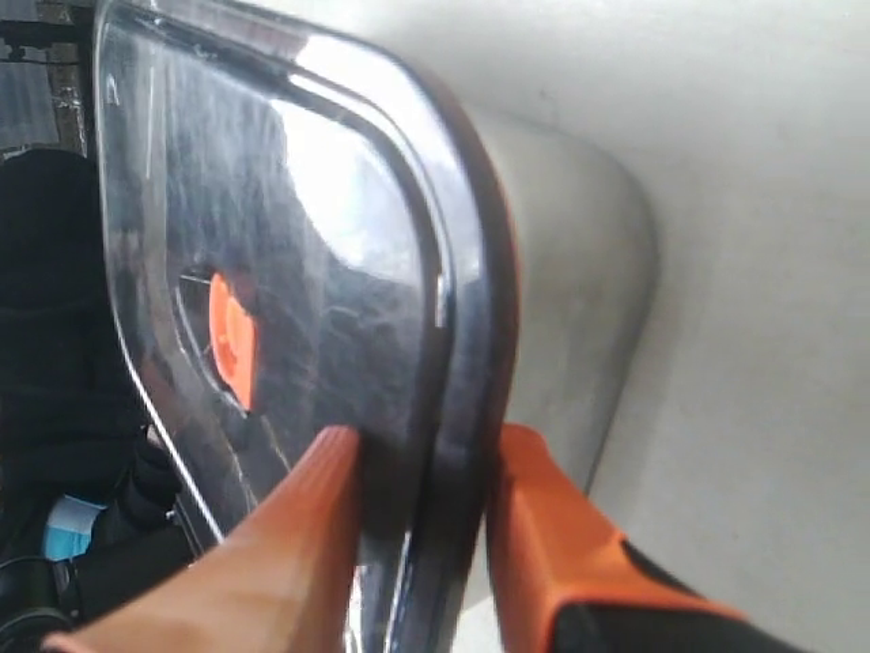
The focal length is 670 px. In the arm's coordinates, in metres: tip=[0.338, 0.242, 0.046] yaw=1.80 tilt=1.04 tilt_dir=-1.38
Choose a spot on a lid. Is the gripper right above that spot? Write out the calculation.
Lid: pixel (378, 271)
Spot straight below the gripper: (680, 397)
Error right in the image ~ -0.002 m
Error up in the image ~ 0.040 m
Image right, in the arm's axes = (cos(yaw), sin(yaw)) = (cos(1.80), sin(1.80)) = (-0.227, 0.974)
Image up, in the arm's axes = (-sin(yaw), cos(yaw)) = (-0.974, -0.227)
Move = error right * image right + error up * image up = -0.002 * (-0.227, 0.974) + 0.040 * (-0.974, -0.227) = (-0.039, -0.011) m
Target = tip + move = (0.338, 0.242) + (-0.039, -0.011) = (0.299, 0.231) m
Distance to move = sqrt((-0.039)**2 + (-0.011)**2) = 0.041 m
Lined up (within 0.02 m)? 0.041 >= 0.02, so no
